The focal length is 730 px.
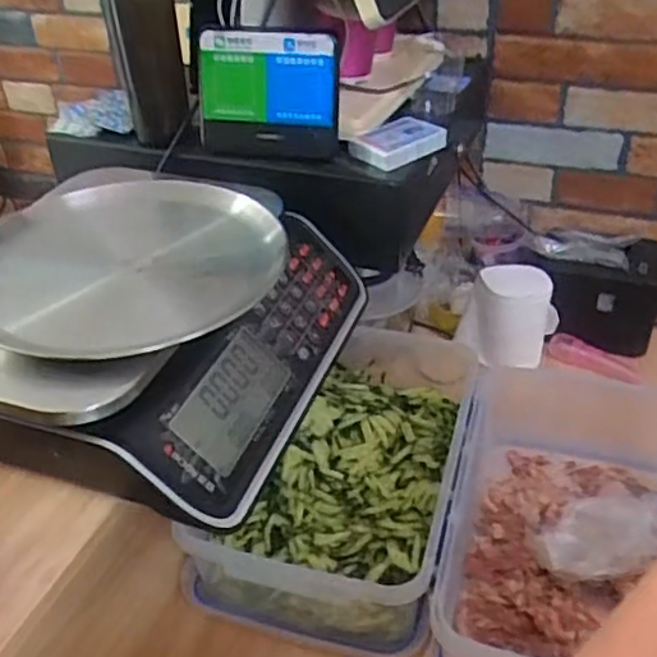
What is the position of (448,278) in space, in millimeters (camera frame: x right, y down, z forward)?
(174, -74, 1067)

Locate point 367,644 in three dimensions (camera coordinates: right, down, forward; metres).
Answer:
(0.036, 0.293, 0.676)

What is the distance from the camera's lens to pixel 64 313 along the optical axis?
0.54 m

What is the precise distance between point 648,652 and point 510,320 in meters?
0.63

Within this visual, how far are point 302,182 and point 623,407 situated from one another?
1.424 feet

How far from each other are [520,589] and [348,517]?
0.598 ft

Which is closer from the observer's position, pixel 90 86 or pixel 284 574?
pixel 284 574

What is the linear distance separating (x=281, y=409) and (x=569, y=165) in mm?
625

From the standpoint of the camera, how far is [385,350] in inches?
35.91

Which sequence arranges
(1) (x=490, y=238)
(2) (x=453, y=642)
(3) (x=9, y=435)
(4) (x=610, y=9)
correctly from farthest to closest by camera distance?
(1) (x=490, y=238) > (4) (x=610, y=9) > (2) (x=453, y=642) > (3) (x=9, y=435)

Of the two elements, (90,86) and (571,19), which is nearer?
(571,19)

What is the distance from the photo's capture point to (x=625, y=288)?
0.95m

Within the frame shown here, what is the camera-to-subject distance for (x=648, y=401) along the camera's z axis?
32.06 inches

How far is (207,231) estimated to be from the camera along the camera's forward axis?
24.70 inches

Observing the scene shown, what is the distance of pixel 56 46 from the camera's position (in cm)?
110.6

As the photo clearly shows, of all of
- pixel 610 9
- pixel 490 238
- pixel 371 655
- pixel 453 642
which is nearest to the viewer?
pixel 453 642

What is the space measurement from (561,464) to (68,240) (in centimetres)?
58.4

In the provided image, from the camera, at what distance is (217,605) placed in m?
0.71

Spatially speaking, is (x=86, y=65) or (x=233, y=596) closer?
(x=233, y=596)

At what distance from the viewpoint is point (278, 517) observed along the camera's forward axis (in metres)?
0.73

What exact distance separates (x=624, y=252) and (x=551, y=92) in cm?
22.9

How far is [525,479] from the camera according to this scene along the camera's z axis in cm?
82.2

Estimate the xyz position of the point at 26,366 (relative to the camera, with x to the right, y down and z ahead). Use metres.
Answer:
(-0.202, 0.025, 0.490)
